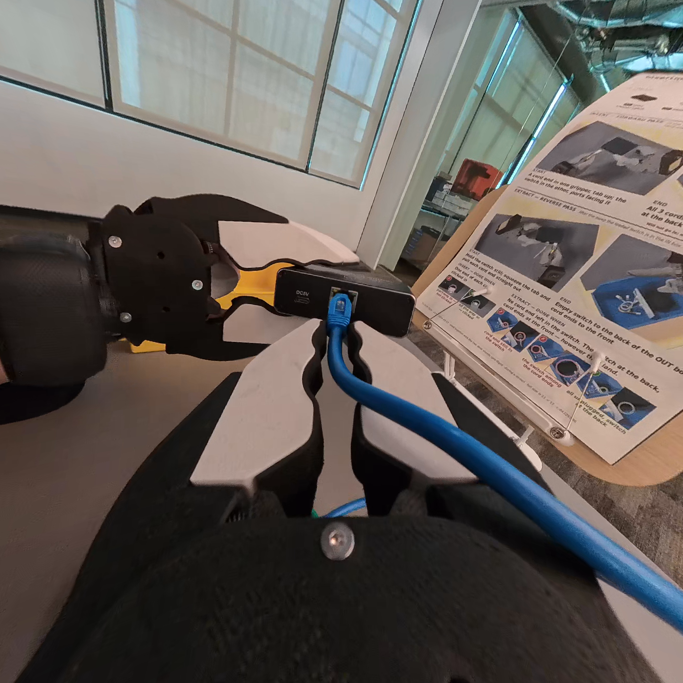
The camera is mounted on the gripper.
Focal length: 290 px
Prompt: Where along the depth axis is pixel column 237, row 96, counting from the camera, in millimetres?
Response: The camera is 2247 millimetres from pixel column 237, row 96.

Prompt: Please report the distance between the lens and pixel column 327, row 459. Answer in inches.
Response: Pixel column 327, row 459 sits about 14 inches away.

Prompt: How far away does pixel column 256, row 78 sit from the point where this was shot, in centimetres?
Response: Pixel column 256, row 78 sits about 225 centimetres away.

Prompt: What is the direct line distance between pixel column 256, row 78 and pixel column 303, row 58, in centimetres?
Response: ~44 centimetres

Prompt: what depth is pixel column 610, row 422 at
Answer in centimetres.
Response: 28 centimetres from the camera.

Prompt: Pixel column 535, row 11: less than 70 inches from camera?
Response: no

